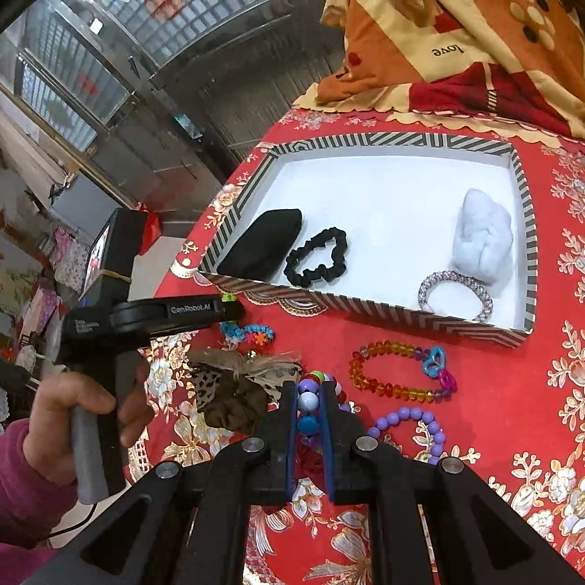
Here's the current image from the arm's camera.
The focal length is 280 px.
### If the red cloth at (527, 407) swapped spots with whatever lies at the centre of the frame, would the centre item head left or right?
right

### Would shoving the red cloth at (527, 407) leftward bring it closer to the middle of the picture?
yes

